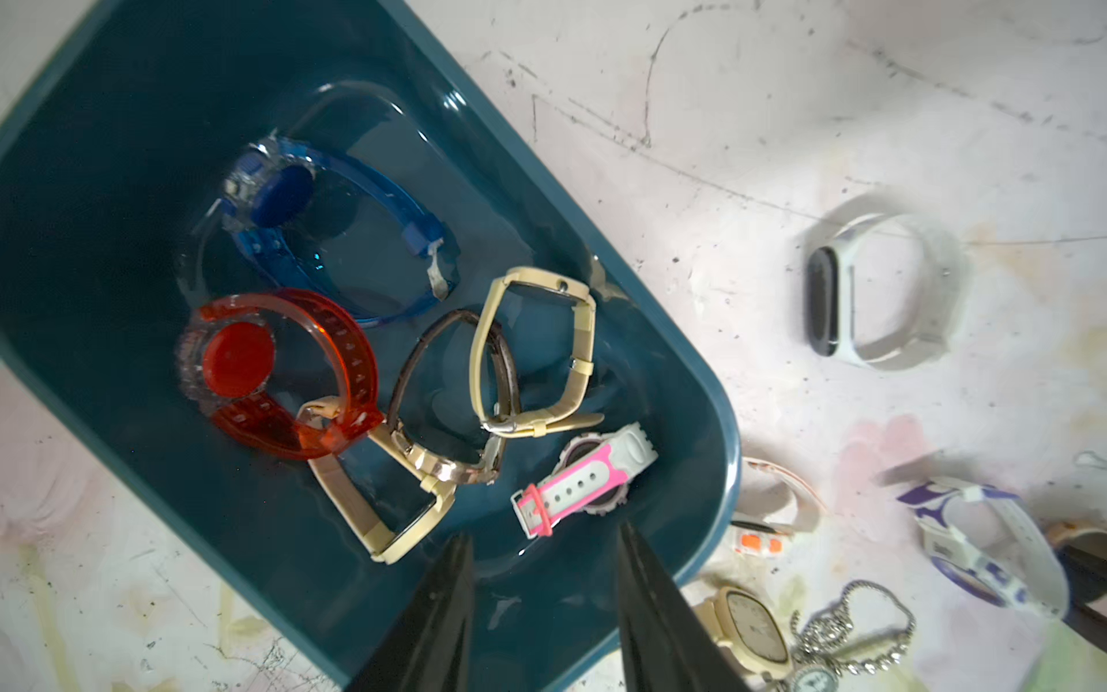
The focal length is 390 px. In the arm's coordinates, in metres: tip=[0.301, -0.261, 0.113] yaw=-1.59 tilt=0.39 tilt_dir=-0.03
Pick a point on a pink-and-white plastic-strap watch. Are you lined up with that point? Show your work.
Pink-and-white plastic-strap watch: at (583, 477)
Where the gripper would land: (545, 430)
Gap right in the picture ≈ 0.015 m
Gap up in the picture ≈ -0.006 m
Picture right, in the arm's axes = (cos(yaw), sin(yaw)) = (cos(-1.59), sin(-1.59)) = (-0.019, -1.000)
Picture up, in the arm's axes = (-sin(yaw), cos(yaw)) = (1.000, -0.019)
Move = gap right × picture right + gap up × picture up = 0.015 × (-0.019, -1.000) + (-0.006) × (1.000, -0.019) = (-0.006, -0.015) m
Target = tip + move = (0.301, -0.261) + (-0.006, -0.015) = (0.295, -0.276) m
Distance to move = √((-0.006)² + (-0.015)²) = 0.016 m
Lined up (within 0.02 m)? 0.016 < 0.02, so yes
